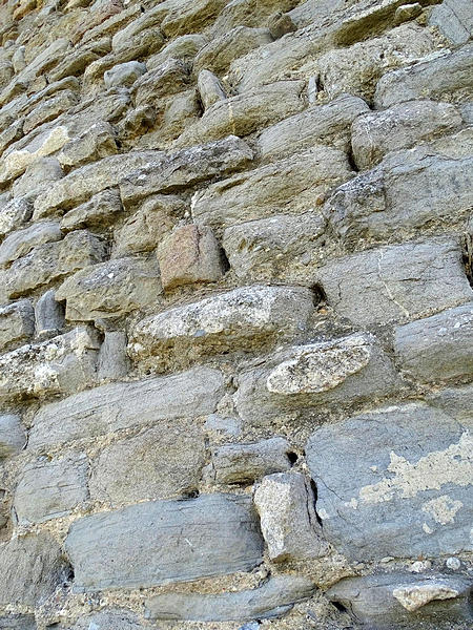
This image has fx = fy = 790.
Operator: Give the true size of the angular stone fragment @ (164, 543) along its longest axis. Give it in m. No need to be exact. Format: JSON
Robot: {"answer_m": 0.3}
